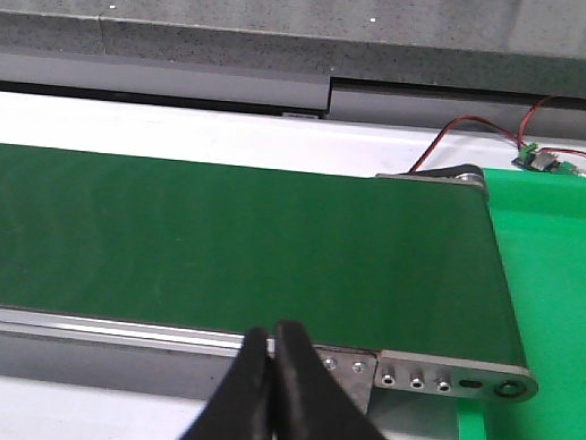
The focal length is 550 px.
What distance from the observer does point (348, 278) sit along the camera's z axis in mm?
318

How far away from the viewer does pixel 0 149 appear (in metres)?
0.39

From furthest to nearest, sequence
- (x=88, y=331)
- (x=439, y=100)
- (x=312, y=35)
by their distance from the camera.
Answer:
(x=439, y=100) > (x=312, y=35) > (x=88, y=331)

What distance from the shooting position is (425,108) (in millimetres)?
521

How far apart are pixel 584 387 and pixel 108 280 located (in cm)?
28.8

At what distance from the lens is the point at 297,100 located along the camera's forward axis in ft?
1.75

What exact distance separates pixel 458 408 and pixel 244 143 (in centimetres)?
29.7

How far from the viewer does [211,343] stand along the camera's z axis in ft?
0.97

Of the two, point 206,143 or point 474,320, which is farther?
point 206,143

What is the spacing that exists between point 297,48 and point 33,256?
0.924ft

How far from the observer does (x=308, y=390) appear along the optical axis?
0.09 meters

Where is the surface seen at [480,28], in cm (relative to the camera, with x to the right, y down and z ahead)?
(16.3, -16.6, 49.2)

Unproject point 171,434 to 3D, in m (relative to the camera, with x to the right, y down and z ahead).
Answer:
(-0.070, 0.123, 0.319)

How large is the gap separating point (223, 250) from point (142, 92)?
28.6 cm

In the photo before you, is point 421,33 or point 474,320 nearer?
point 474,320

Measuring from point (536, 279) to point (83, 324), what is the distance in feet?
1.00

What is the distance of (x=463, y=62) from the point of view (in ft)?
1.55

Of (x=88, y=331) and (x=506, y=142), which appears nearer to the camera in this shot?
(x=88, y=331)

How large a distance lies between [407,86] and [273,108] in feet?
0.42

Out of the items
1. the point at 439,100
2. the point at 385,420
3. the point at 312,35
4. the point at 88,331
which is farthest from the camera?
the point at 439,100

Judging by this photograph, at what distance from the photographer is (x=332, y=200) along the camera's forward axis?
1.195 ft

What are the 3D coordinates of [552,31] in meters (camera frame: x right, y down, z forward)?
(0.225, -0.163, 0.491)

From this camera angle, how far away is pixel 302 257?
12.92 inches
